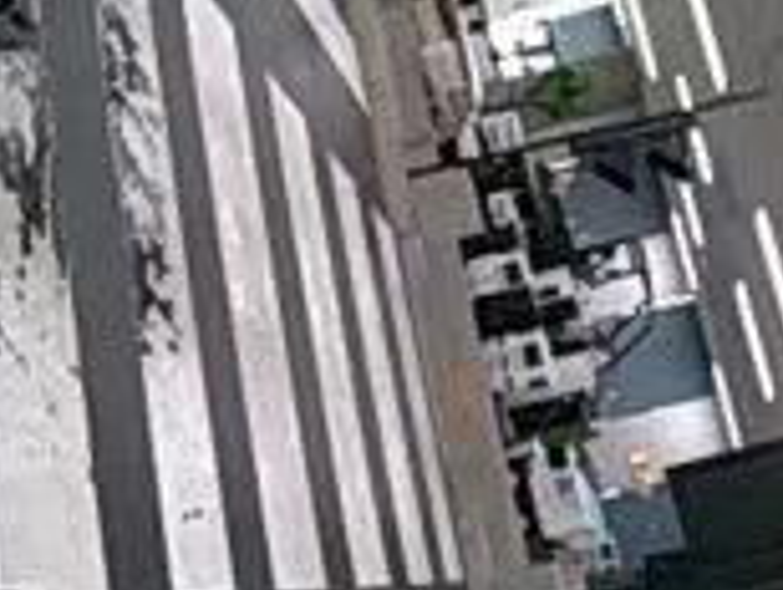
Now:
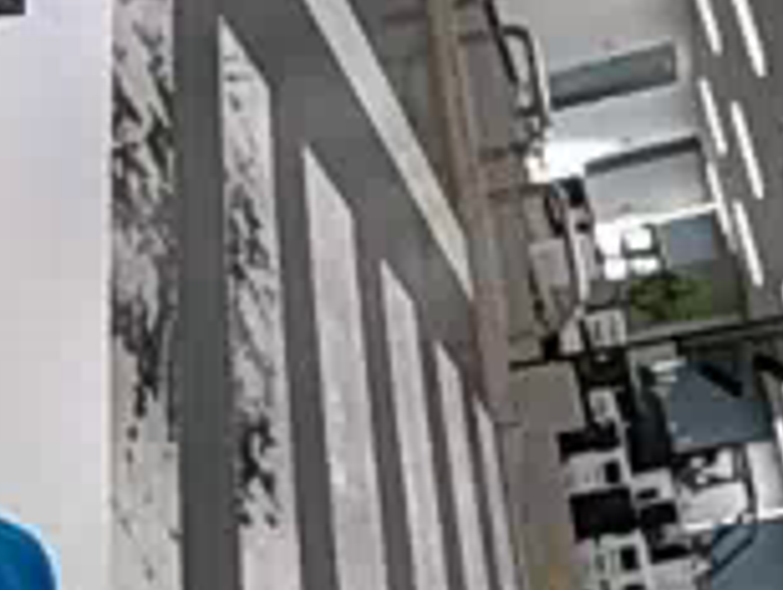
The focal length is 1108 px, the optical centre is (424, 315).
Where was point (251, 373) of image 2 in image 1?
[140, 202]
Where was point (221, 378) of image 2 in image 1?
[108, 210]
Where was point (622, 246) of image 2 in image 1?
[518, 44]
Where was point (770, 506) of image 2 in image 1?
[666, 295]
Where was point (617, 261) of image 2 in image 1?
[513, 60]
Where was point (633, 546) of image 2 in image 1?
[535, 343]
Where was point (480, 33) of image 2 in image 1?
out of view
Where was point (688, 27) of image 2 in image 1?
out of view
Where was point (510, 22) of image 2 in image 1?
out of view
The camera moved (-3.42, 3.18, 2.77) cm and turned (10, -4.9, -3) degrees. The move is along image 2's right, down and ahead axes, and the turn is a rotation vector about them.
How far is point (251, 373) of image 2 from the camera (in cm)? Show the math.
In image 1: (140, 202)
Lens distortion: small
With the camera's turn undone = (140, 202) rotated by (-10, 4.9, 3) degrees = (241, 384)
Shift in y = 384 - 373 = 11 px
Pixels from centre = 384 - 315 = 69 px
Depth = (focal length · move down - pixels from centre · move ahead) / shift = (1108 · 3.18 - 69 · 2.77) / 11 = (3523.44 - 191.13) / 11 = 3332.31 / 11 = 302.9 cm
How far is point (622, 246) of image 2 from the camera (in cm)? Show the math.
In image 1: (518, 44)
Lens distortion: small
With the camera's turn undone = (518, 44) rotated by (-10, 4.9, 3) degrees = (620, 248)
Shift in x = 620 - 622 = -2 px, too small to triangulate
Depth by eye ≈ 876.4 cm
